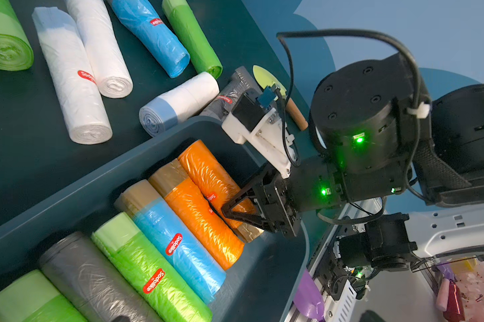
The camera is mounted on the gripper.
L/R of the green roll at 181,19 w.r.t. gripper = Left
lateral correction for the blue roll at 135,12 = Left: 15.5 cm
the orange roll at 170,181 offset left or right = Left: 8.7 cm
tool tip to the blue roll at 135,12 along axis = 33.1 cm
